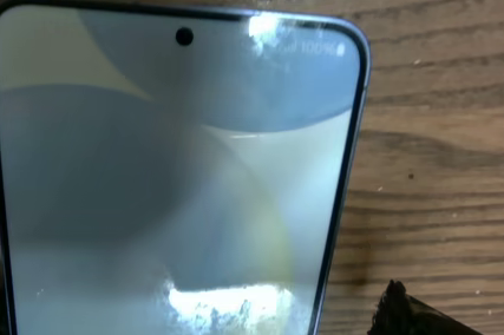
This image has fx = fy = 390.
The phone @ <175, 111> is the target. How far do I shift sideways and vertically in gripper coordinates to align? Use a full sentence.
To line the gripper up with the phone @ <175, 111> in its own frame, it should move 0.4 cm to the left and 4.9 cm up.
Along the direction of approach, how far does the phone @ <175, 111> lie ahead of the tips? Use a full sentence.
The along-axis distance from the fingertips to the phone @ <175, 111> works out to 0.6 cm.
